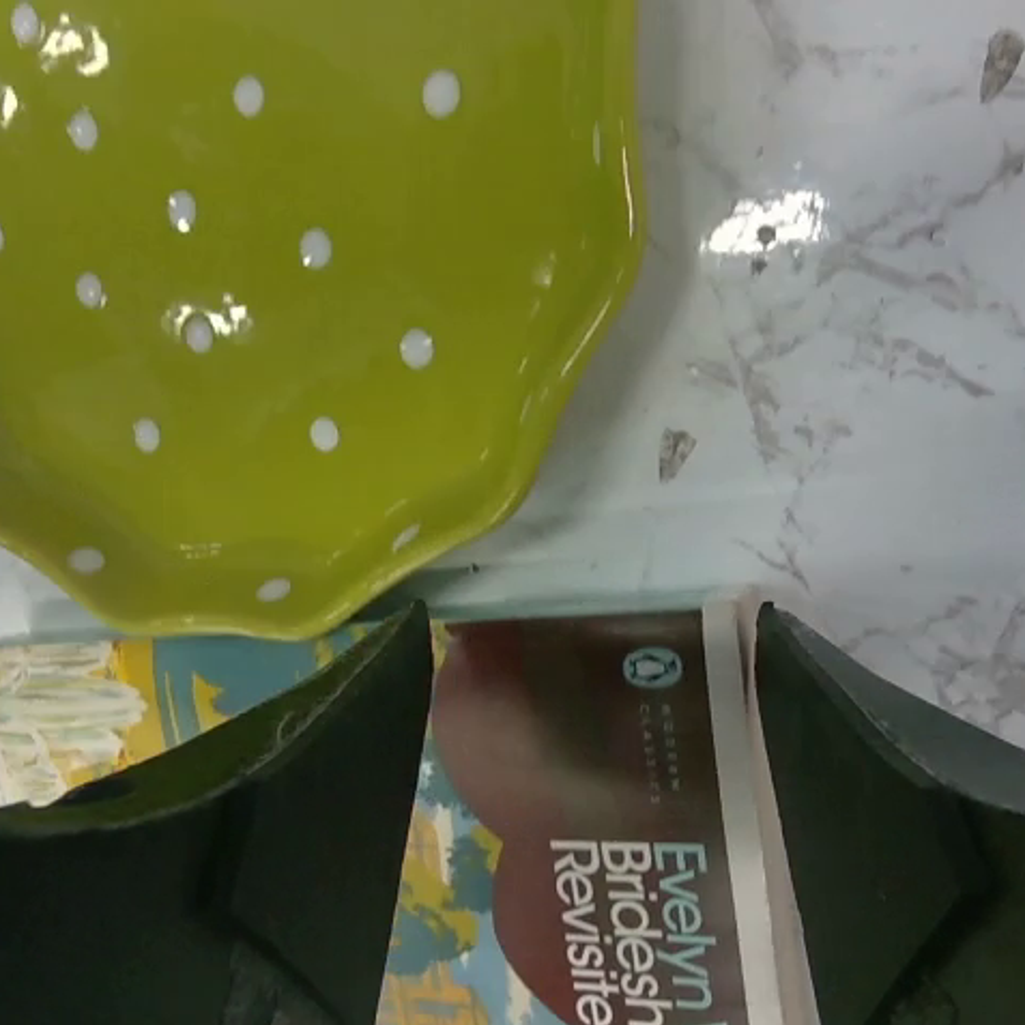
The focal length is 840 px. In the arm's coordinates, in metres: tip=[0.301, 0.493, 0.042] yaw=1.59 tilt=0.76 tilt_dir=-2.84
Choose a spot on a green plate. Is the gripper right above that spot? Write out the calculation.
Green plate: pixel (280, 269)
Where the gripper would land: (598, 629)
Error right in the picture ≈ -0.072 m
Error up in the picture ≈ 0.068 m
Picture right, in the arm's axes = (cos(yaw), sin(yaw)) = (cos(1.59), sin(1.59)) = (-0.019, 1.000)
Picture up, in the arm's axes = (-sin(yaw), cos(yaw)) = (-1.000, -0.019)
Move = error right × picture right + error up × picture up = -0.072 × (-0.019, 1.000) + 0.068 × (-1.000, -0.019) = (-0.067, -0.073) m
New position = tip + move = (0.301, 0.493) + (-0.067, -0.073) = (0.234, 0.420) m
Length of the move = √((-0.067)² + (-0.073)²) = 0.099 m
Lined up (within 0.02 m)? 0.099 ≥ 0.02, so no
